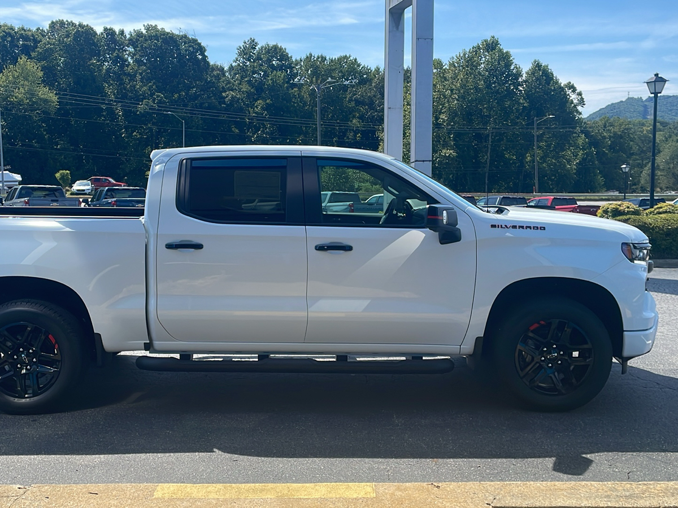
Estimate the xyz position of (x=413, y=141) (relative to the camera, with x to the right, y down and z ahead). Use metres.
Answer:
(1.45, -2.21, 13.59)

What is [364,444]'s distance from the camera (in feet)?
15.0

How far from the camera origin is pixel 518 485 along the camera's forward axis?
151 inches

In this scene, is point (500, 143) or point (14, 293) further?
point (500, 143)

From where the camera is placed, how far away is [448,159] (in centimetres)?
7691

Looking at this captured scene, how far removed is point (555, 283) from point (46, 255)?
3725mm

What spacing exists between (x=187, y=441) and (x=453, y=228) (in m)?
2.35

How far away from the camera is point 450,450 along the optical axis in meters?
4.49

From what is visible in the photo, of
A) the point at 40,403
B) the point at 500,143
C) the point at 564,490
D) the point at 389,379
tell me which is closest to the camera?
the point at 564,490

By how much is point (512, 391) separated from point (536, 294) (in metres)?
0.74

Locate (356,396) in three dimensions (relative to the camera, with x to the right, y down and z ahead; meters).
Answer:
(0.14, 1.17, 5.66)

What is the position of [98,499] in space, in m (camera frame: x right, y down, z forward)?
(-1.27, 1.29, 3.56)

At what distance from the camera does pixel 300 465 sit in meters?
4.19

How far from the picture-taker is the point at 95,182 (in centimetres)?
6702

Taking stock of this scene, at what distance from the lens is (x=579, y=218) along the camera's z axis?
5.38 m

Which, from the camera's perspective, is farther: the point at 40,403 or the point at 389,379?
the point at 389,379

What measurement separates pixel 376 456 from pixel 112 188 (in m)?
25.0

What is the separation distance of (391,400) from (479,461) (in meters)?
1.34

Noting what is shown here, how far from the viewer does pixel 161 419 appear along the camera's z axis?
4.97 m

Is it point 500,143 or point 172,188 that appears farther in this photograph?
point 500,143

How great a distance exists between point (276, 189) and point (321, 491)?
221cm

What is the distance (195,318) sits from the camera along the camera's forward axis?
4857mm

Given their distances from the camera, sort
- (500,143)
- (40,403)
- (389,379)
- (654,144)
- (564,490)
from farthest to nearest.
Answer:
(500,143) → (654,144) → (389,379) → (40,403) → (564,490)
